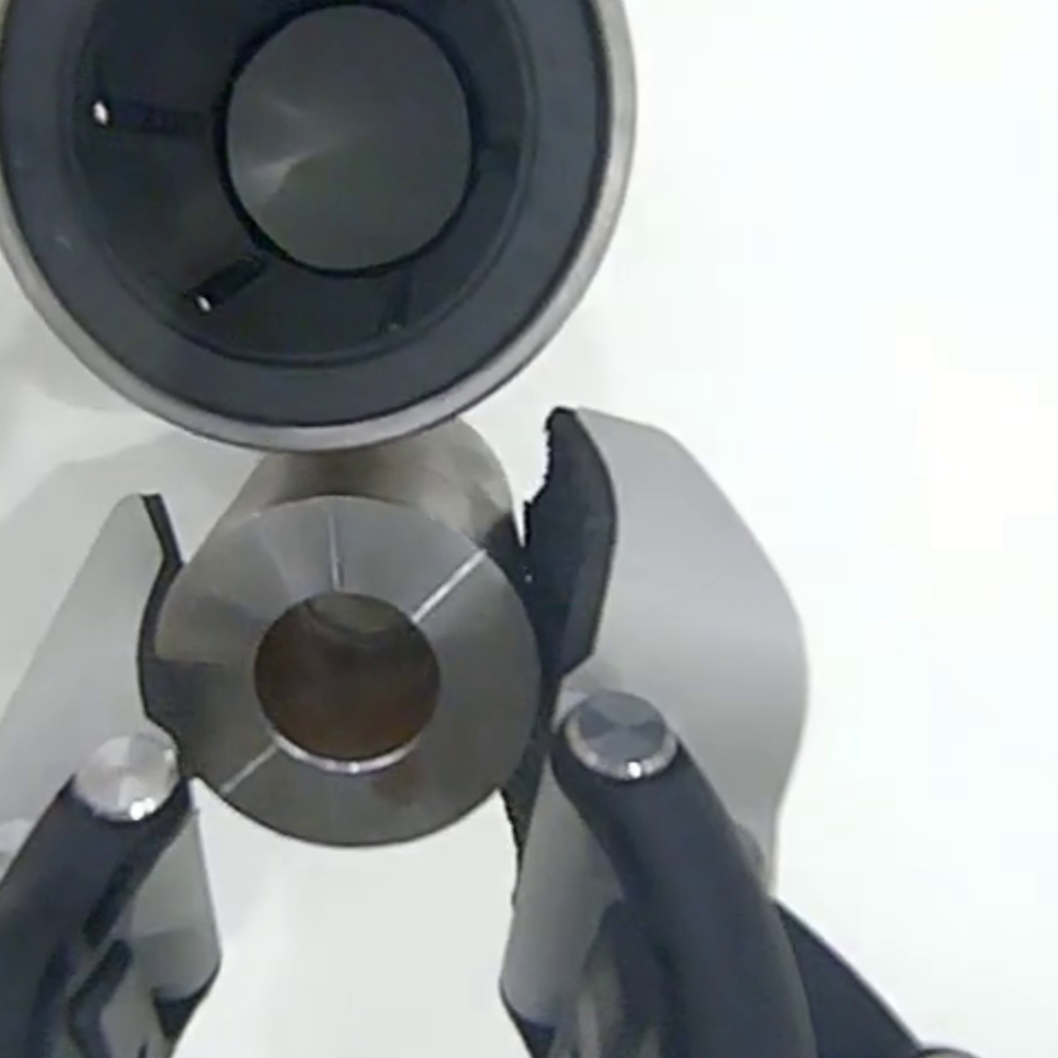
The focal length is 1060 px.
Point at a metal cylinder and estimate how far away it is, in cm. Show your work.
Location: (338, 650)
Edges: (148, 677), (526, 615)
Size in the image = sqrt((526 - 148)**2 + (677 - 615)**2) = 383 px
True size ~ 3.7 cm
Distance = focal length * true size / size in the image = 1060 * 3.7 / 383 = 10.2 cm
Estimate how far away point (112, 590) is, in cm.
10.8
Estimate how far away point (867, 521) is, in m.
0.159
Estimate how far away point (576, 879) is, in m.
0.083
